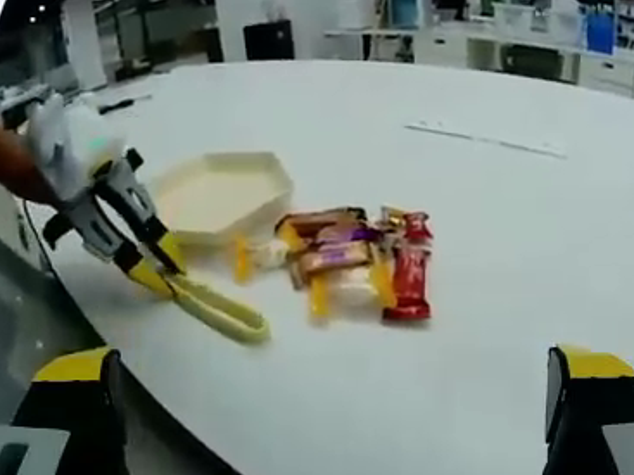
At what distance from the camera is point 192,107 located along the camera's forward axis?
3.105 feet

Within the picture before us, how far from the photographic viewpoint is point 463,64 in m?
2.128

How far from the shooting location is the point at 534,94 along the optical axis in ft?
2.543

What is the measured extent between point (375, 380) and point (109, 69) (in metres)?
6.544

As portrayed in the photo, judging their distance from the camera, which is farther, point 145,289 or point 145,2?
point 145,2

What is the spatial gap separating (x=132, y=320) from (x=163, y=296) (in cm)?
4.0

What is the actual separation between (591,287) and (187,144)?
702 millimetres

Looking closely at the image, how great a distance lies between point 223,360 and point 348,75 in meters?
1.007

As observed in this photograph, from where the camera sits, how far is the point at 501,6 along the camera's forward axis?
71.34 inches

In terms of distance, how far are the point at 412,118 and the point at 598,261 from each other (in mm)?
472

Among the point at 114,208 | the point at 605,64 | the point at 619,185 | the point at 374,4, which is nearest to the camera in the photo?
the point at 114,208

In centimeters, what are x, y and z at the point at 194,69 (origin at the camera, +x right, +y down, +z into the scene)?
(-63.8, -83.4, 164.6)

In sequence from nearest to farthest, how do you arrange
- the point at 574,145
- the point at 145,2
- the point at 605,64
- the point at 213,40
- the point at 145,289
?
the point at 145,289 < the point at 574,145 < the point at 605,64 < the point at 213,40 < the point at 145,2

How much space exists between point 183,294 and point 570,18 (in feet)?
8.618

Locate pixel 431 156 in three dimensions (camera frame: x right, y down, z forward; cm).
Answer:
(17.2, -12.1, 52.3)

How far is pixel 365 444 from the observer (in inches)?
8.04

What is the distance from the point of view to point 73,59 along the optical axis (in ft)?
14.523

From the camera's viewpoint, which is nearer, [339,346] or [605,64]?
[339,346]

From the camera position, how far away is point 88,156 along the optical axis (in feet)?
0.778

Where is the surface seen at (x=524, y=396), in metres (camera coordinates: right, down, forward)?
(0.140, 0.115, 0.207)

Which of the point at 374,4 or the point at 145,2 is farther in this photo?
the point at 145,2

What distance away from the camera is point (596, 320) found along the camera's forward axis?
238 mm

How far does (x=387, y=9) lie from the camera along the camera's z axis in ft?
7.661
